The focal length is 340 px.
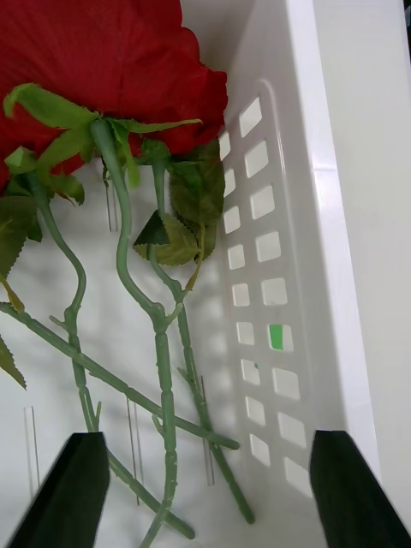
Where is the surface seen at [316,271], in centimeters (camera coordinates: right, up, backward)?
(5.3, 0.2, -15.5)

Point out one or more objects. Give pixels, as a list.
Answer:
- red flowers (103, 59)

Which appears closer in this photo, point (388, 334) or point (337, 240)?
point (337, 240)

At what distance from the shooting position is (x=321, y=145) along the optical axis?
6.09 inches

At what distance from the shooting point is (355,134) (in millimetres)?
303

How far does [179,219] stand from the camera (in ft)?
0.775

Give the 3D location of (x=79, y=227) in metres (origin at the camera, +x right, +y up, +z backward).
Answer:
(-0.080, 0.031, -0.220)

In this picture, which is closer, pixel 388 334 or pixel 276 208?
pixel 276 208

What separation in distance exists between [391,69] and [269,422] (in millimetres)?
345

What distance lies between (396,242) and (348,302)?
0.633 ft

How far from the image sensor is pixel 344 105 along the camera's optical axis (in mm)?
302

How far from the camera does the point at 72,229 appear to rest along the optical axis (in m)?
0.219

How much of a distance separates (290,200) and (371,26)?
282 millimetres

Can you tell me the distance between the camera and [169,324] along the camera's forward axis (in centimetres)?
22.8

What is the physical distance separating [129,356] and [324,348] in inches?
4.94

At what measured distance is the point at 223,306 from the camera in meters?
0.243

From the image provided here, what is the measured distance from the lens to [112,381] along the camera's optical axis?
0.216m

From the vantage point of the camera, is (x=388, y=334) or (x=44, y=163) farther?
(x=388, y=334)
